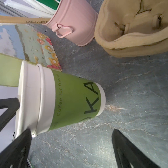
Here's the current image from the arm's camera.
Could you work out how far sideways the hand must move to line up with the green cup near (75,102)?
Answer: 0.7 centimeters right
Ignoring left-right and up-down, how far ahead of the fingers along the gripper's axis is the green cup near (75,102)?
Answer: 3.6 centimeters
